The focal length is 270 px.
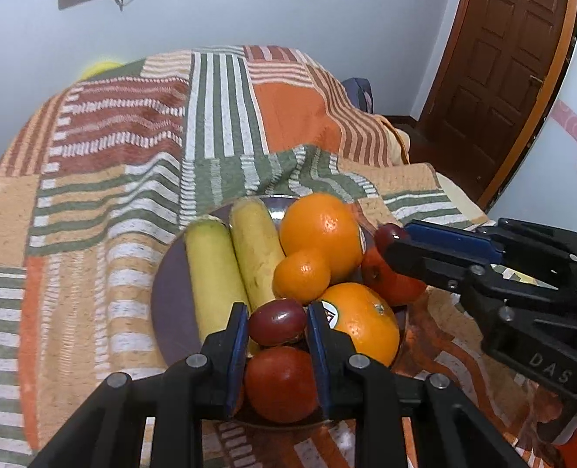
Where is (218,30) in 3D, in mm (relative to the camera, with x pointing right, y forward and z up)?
(-293, 881, 884)

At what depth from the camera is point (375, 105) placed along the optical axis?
1.696 metres

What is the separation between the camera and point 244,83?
15.60 inches

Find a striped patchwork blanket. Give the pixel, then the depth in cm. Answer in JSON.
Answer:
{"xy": [104, 178], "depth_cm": 24.2}

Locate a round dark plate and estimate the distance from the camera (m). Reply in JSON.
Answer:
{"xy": [174, 301], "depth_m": 0.174}

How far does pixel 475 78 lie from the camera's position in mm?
1312

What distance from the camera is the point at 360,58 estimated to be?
1330 millimetres

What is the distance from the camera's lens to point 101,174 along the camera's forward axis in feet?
0.799

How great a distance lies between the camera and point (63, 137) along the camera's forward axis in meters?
0.236

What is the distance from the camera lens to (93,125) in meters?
0.255

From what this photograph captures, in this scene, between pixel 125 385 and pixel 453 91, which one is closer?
pixel 125 385

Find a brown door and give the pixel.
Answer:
(497,70)

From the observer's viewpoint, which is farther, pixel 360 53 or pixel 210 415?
pixel 360 53

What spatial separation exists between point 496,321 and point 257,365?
0.117m

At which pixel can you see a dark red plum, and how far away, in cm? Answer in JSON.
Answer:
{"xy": [277, 321], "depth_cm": 11.3}

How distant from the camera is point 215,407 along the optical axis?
2.42 inches

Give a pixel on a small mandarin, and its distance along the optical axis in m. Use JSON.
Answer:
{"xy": [301, 275], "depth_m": 0.147}

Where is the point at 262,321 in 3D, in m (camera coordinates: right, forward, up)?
(-0.011, 0.114, -0.038)

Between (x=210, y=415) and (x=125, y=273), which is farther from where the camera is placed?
(x=125, y=273)

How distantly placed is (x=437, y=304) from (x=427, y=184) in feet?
0.607

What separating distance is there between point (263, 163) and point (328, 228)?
6.42 inches

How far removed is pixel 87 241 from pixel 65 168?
0.361 feet
